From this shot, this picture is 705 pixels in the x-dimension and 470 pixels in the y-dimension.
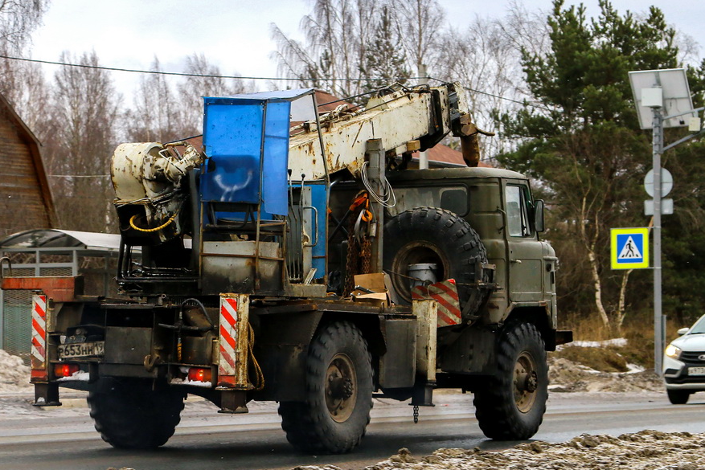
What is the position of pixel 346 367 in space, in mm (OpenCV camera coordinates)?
(-49, 1140, 10284)

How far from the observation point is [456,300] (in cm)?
1178

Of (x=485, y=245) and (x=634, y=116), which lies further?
(x=634, y=116)

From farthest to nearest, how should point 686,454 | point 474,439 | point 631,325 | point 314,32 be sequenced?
point 314,32
point 631,325
point 474,439
point 686,454

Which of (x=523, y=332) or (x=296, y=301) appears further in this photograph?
(x=523, y=332)

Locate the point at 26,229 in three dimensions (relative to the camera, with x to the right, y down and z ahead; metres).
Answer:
(-10.58, -0.18, 38.47)

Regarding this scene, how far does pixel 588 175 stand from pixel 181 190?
3141 cm

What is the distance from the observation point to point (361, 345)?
1039cm

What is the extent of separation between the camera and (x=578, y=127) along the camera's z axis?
42.5m

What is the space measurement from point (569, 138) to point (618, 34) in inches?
166

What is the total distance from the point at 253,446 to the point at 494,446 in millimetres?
2343

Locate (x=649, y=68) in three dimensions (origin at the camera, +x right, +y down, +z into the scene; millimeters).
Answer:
(10305, -5769, 41473)

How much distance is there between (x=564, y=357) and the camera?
90.9ft

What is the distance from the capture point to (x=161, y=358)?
9.71 metres

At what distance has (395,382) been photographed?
10868 millimetres

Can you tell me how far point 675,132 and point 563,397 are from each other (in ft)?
81.8

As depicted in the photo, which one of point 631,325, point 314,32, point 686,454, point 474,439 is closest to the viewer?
point 686,454

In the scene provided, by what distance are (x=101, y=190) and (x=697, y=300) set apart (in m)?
26.8

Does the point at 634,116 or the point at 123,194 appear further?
the point at 634,116

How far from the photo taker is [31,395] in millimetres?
17420

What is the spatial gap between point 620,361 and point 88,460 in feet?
69.7

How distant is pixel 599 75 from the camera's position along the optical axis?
4138 centimetres

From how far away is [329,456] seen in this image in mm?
10147
